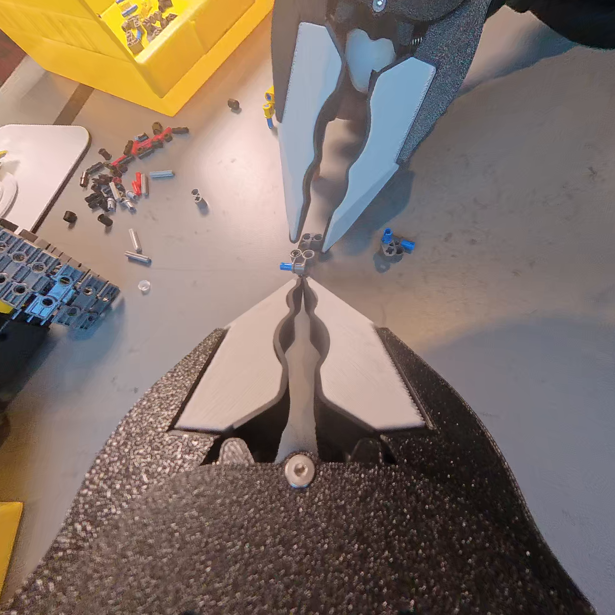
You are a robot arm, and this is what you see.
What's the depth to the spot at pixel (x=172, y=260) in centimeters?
20.3 centimeters
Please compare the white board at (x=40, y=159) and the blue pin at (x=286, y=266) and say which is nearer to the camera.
the blue pin
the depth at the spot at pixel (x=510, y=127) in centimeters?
18.3 centimeters
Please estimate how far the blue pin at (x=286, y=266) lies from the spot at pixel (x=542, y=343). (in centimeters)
15.0 centimeters
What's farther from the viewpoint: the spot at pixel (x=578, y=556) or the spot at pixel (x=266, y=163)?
the spot at pixel (x=266, y=163)
